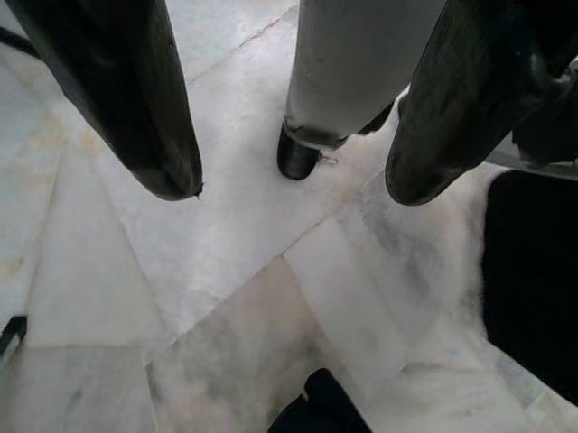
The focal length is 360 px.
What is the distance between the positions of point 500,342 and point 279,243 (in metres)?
0.445

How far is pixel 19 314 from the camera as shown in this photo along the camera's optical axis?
1.850 feet

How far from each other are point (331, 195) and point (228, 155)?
19.1 centimetres

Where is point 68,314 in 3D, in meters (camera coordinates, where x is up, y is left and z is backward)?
(-0.146, 0.349, -0.573)

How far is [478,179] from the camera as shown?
26.69 inches

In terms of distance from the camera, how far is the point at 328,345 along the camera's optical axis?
0.624 m

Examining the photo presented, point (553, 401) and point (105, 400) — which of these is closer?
point (105, 400)

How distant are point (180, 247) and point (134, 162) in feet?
1.792

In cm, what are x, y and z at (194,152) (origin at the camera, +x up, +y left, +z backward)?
(1.8, 2.4, -9.5)

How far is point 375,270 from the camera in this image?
640 millimetres

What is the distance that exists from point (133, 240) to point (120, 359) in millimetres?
193

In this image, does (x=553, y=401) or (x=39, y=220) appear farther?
(x=553, y=401)

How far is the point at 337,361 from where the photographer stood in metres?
0.625

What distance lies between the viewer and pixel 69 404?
0.570 meters

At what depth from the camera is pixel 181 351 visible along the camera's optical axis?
0.593 metres

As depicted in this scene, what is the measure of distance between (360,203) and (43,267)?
20.88 inches

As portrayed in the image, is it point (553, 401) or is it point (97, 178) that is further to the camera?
point (553, 401)

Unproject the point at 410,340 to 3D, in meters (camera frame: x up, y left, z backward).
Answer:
(-0.212, -0.220, -0.646)

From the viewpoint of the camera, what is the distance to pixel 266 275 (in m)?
0.614

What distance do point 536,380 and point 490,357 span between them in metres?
0.110

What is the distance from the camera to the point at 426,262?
0.655 m
